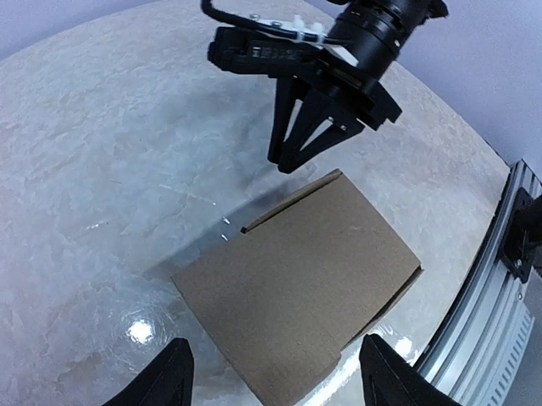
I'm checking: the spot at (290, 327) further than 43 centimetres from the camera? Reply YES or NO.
NO.
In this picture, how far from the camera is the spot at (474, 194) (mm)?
375 millimetres.
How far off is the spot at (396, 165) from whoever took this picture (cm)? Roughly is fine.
36 centimetres.
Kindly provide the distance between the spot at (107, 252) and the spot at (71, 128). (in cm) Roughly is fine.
17 centimetres.
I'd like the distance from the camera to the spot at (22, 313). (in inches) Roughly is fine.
7 inches.
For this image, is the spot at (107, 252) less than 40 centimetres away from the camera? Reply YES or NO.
YES.
